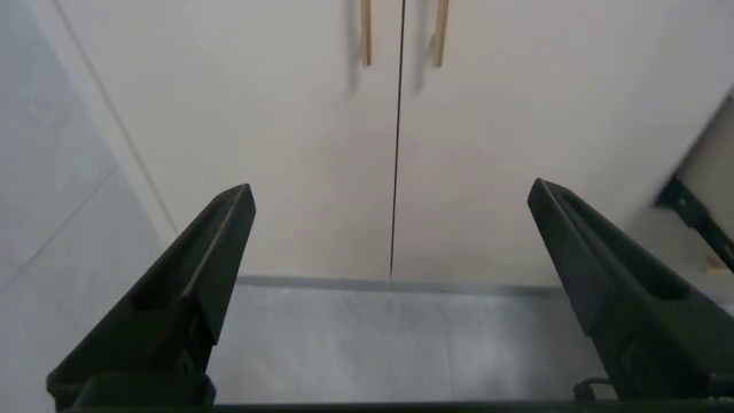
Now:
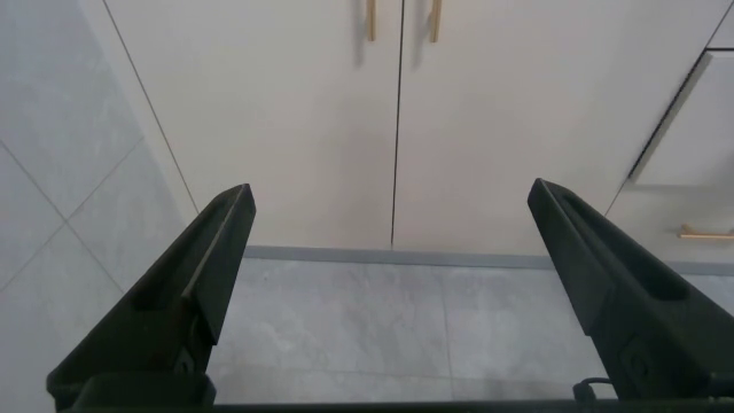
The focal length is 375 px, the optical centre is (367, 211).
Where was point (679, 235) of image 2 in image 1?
[705, 269]
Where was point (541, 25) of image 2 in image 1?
[559, 47]
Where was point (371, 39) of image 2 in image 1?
[366, 63]
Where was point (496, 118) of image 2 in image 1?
[505, 146]
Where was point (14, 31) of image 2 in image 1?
out of view
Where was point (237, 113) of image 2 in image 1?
[220, 140]
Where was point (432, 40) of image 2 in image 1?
[437, 64]
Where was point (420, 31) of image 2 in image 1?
[421, 55]
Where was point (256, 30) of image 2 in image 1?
[238, 52]
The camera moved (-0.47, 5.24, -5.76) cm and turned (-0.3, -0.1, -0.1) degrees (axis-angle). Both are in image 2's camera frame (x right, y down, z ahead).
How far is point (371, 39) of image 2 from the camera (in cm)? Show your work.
Match in image 1: (366, 63)
Lens distortion: small
Without the rotation = (366, 63) rotated by (0.3, 0.1, 0.1) degrees = (367, 61)
Disparity in y = 61 - 39 = 22 px
Pixels from centre = 61 - 211 = -150 px
Depth = (focal length * move down - pixels from centre * move ahead) / disparity = (375 * 5.24 - (-150) * (-5.76)) / 22 = (1965 - 864) / 22 = 1101 / 22 = 50.0 cm
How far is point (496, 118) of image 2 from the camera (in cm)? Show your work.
Match in image 1: (505, 146)
Lens distortion: small
Without the rotation = (505, 146) rotated by (0.3, 0.1, 0.1) degrees = (506, 144)
Disparity in y = 144 - 118 = 26 px
Pixels from centre = 144 - 211 = -67 px
Depth = (focal length * move down - pixels from centre * move ahead) / disparity = (375 * 5.24 - (-67) * (-5.76)) / 26 = (1965 - 385.92) / 26 = 1579.08 / 26 = 60.7 cm
